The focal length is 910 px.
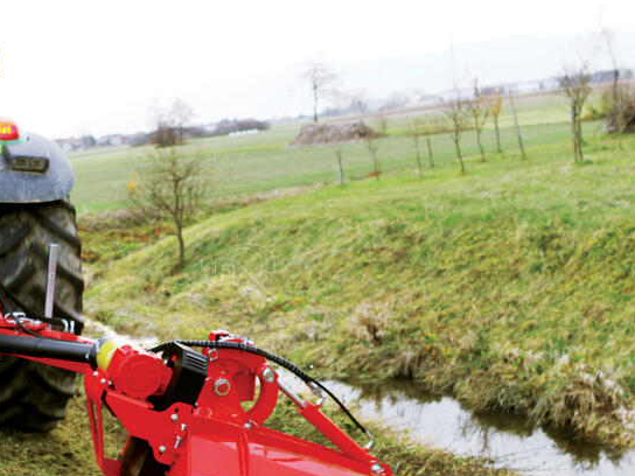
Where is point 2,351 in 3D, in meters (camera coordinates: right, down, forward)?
(-1.46, 0.53, 4.07)

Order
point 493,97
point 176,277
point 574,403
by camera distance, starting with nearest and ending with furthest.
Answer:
1. point 574,403
2. point 176,277
3. point 493,97

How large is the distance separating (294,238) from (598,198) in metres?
4.36

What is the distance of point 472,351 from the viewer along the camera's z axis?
895cm

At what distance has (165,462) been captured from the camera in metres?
3.80

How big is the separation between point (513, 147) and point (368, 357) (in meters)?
18.5

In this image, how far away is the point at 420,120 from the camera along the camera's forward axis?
29352mm

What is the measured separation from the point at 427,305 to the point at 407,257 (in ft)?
5.11

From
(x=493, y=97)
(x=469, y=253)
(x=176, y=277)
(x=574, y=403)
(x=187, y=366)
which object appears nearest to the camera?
(x=187, y=366)

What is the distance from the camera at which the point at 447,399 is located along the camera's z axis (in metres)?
8.44

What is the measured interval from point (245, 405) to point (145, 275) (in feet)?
37.2

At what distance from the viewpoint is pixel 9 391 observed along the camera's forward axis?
4.90m

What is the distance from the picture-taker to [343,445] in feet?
13.2

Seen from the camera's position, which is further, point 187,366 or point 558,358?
point 558,358

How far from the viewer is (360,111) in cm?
4405

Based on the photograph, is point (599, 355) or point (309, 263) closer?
point (599, 355)

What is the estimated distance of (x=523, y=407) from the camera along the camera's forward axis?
7996 mm

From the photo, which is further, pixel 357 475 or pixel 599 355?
pixel 599 355

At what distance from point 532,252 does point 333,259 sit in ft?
9.74

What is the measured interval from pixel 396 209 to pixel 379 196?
237 cm

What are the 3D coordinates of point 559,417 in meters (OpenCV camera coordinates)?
(2.01, 1.51, 7.76)

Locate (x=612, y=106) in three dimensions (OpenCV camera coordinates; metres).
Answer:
(8.11, -3.61, 26.31)

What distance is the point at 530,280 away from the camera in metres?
10.1
